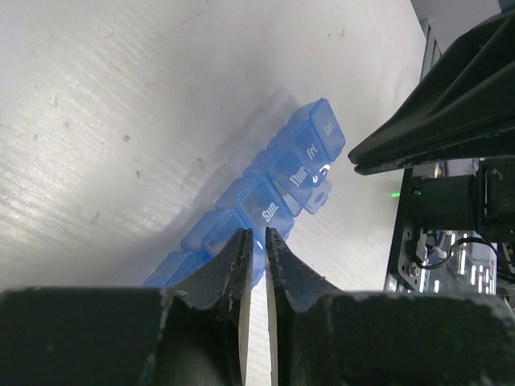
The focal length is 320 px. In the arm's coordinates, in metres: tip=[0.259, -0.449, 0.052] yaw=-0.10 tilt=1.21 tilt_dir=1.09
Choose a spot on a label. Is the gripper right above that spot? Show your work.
Label: at (270, 211)
Going straight down, the gripper lands at: (216, 236)
Error right in the image ≈ 0.018 m
Error up in the image ≈ 0.013 m
Image right, in the arm's axes = (cos(yaw), sin(yaw)) = (cos(-0.10), sin(-0.10)) = (0.995, -0.100)
Image up, in the arm's axes = (-sin(yaw), cos(yaw)) = (0.100, 0.995)
Move = error right × image right + error up × image up = 0.018 × (0.995, -0.100) + 0.013 × (0.100, 0.995) = (0.019, 0.011) m
New position = tip + move = (0.259, -0.449) + (0.019, 0.011) = (0.278, -0.438) m
Length of the move = √(0.019² + 0.011²) = 0.022 m
Lined up (within 0.02 m)? 0.022 ≥ 0.02, so no
